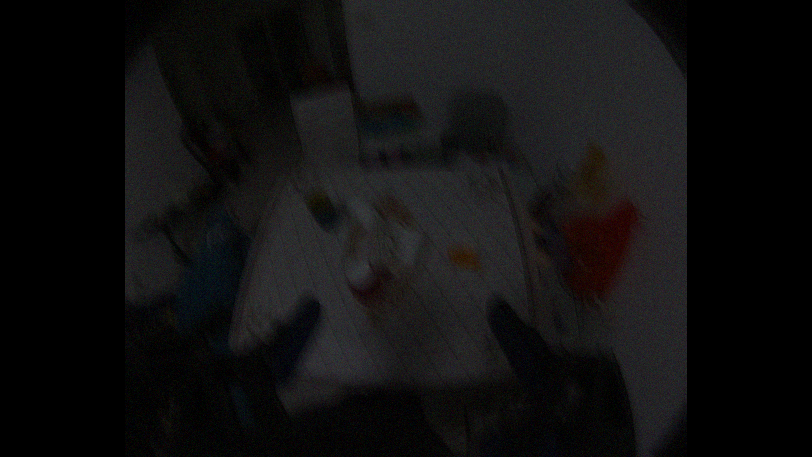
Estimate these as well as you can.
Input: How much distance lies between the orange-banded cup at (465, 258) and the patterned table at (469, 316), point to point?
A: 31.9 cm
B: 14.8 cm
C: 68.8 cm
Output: B
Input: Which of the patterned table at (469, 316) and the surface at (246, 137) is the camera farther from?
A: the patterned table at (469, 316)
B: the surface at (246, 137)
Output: B
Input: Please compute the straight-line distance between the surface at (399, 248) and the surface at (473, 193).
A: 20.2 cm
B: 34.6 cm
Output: B
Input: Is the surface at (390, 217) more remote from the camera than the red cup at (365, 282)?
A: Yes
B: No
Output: A
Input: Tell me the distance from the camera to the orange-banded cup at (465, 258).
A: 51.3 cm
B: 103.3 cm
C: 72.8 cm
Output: A
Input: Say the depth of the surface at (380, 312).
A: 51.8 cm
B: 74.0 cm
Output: A
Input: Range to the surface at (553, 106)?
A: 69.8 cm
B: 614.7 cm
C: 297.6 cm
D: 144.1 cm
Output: A
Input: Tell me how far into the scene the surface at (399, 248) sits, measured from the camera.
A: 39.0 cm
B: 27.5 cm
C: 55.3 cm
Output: C
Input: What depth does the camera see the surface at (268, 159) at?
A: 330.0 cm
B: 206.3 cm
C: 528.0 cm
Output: B
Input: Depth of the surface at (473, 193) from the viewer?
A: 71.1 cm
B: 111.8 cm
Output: A
